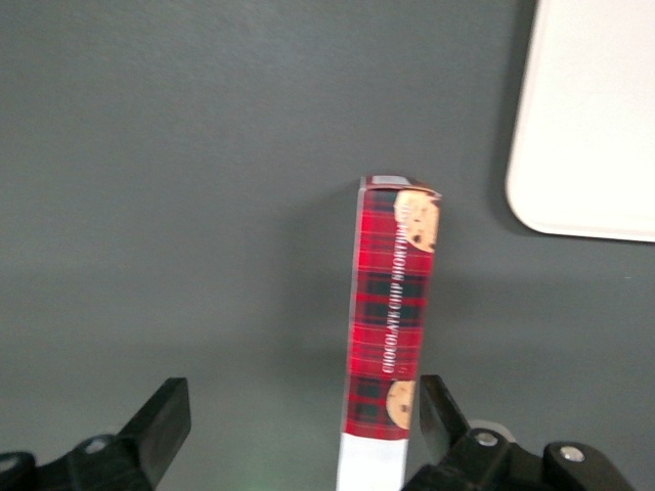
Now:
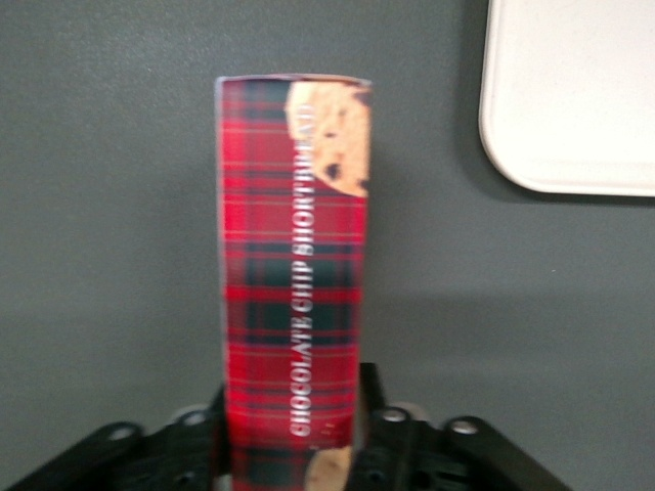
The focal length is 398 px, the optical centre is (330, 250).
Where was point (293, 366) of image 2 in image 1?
[386, 336]
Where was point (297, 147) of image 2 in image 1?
[398, 225]
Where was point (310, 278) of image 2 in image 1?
[400, 292]
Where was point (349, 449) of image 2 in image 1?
[412, 382]
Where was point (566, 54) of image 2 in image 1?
[571, 138]
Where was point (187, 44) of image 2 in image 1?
[314, 124]
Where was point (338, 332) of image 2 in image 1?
[412, 320]
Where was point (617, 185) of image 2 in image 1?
[601, 229]
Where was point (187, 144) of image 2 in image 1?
[309, 188]
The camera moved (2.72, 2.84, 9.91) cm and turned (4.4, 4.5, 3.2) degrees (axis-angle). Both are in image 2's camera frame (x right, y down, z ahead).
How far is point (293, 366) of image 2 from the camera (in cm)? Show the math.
Same point in image 1: (386, 336)
Lens distortion: small
Without the rotation = (386, 336) rotated by (-4.4, -4.5, -3.2) degrees = (361, 365)
Disparity in x = 361 - 293 = 68 px
Pixels from centre = 361 - 330 = 31 px
Depth = (focal length * move right - pixels from centre * move ahead) / disparity = (398 * 2.72 - 31 * 9.91) / 68 = (1082.56 - 307.21) / 68 = 775.35 / 68 = 11.4 cm
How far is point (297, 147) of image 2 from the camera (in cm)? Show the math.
Same point in image 1: (398, 225)
Lens distortion: small
Without the rotation = (398, 225) rotated by (-4.4, -4.5, -3.2) degrees = (365, 253)
Disparity in y = 253 - 147 = 106 px
Pixels from centre = 253 - 250 = 3 px
Depth = (focal length * move down - pixels from centre * move ahead) / disparity = (398 * 2.84 - 3 * 9.91) / 106 = (1130.32 - 29.73) / 106 = 1100.59 / 106 = 10.4 cm
